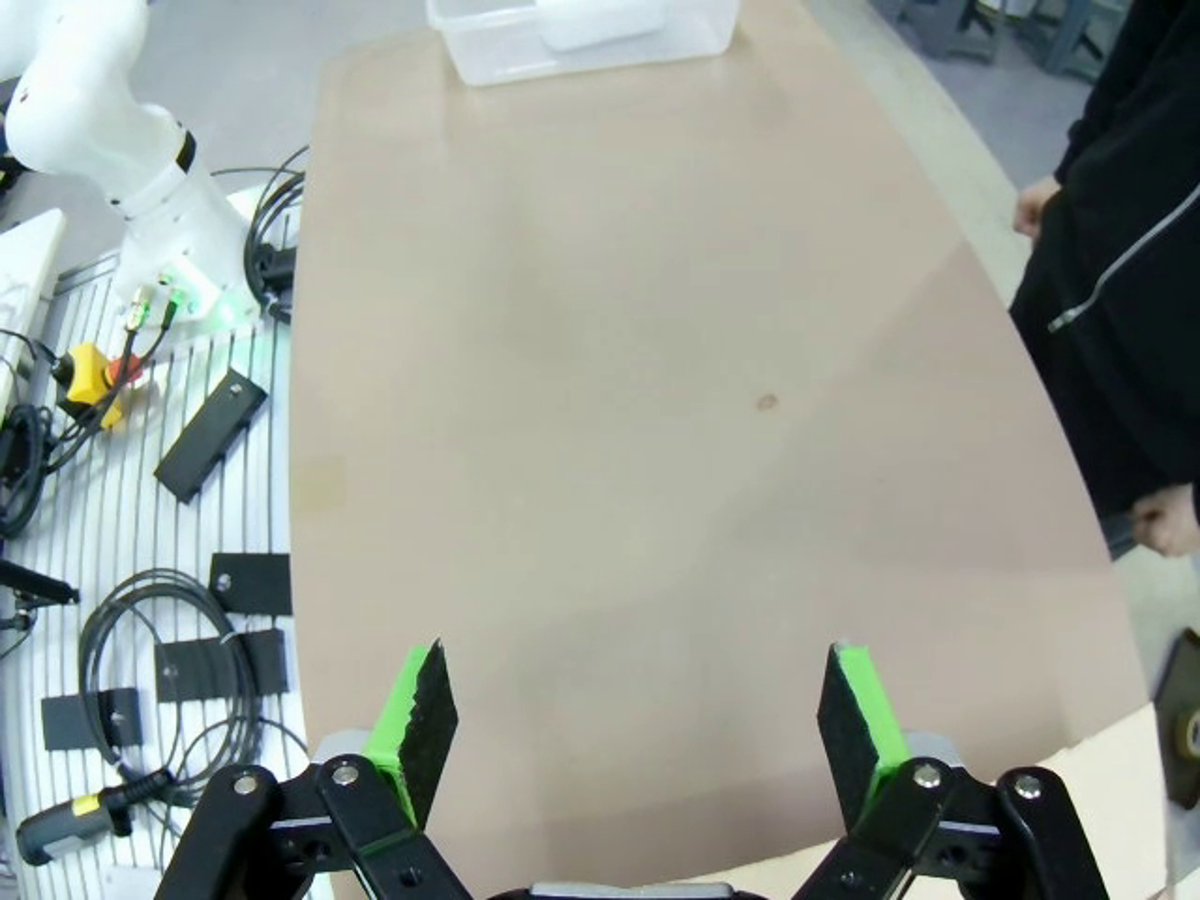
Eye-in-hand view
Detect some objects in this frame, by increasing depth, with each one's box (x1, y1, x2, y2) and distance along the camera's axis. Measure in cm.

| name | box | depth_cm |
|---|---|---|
| black rectangular plate | [41, 688, 142, 750] | 53.4 |
| black rectangular plate | [156, 630, 287, 703] | 55.1 |
| clear plastic container | [426, 0, 739, 86] | 56.7 |
| black rectangular plate | [208, 553, 292, 617] | 58.2 |
| black rectangular plate | [154, 369, 266, 502] | 64.6 |

